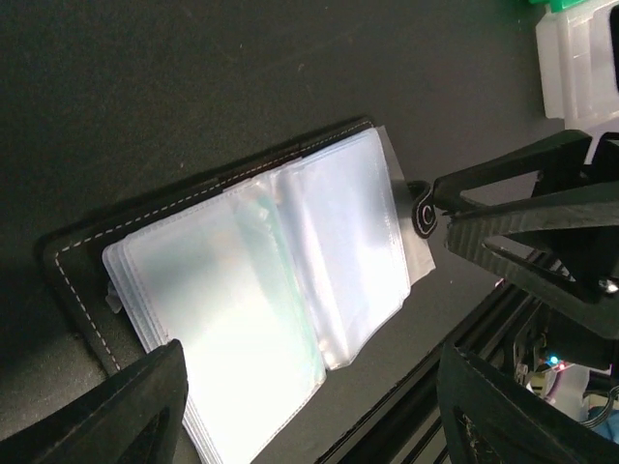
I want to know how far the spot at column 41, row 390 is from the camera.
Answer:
10.3 centimetres
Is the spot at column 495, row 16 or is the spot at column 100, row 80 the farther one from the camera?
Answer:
The spot at column 495, row 16
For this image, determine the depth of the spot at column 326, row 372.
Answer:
18.5 centimetres
